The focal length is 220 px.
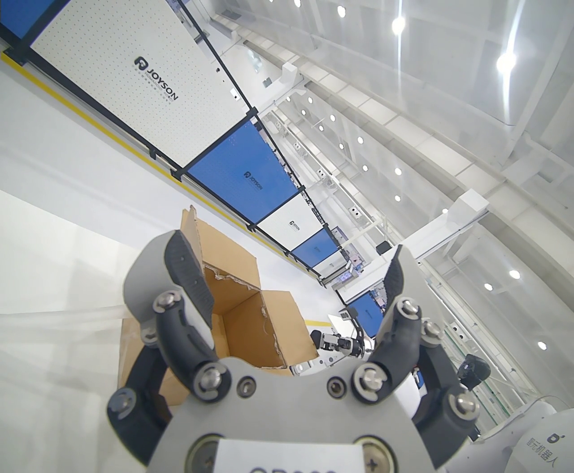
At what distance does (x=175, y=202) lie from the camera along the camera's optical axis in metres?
2.122

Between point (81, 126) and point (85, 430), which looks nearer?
point (85, 430)

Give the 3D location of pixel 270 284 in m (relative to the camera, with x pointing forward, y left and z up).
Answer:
(3.125, 0.309, -0.691)

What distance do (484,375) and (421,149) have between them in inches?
263.73

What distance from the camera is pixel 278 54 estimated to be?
304.06 inches

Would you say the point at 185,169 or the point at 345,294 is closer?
the point at 185,169

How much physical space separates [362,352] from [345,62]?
8989 mm

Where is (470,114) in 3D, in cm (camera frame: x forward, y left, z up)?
(523.3, -463.5, 319.6)

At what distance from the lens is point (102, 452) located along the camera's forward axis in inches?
10.50

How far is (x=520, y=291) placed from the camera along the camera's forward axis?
5.902 metres

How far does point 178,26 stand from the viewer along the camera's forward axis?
1546mm

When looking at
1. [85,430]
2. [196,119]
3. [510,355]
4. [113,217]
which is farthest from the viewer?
[510,355]

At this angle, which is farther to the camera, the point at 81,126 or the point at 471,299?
the point at 471,299

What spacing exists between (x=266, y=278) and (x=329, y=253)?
10.105 ft

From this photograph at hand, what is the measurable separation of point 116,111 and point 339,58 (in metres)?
7.884

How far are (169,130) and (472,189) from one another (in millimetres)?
7301

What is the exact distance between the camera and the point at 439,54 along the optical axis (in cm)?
482.2

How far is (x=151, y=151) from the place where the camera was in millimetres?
2153

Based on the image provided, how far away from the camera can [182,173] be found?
246.9 centimetres

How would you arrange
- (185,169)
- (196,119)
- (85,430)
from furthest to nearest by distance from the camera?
(185,169) → (196,119) → (85,430)

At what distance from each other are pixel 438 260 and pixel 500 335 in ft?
10.064

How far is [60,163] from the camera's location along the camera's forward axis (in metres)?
1.190

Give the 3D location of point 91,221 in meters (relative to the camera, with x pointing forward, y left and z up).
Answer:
(1.178, 1.157, 0.092)
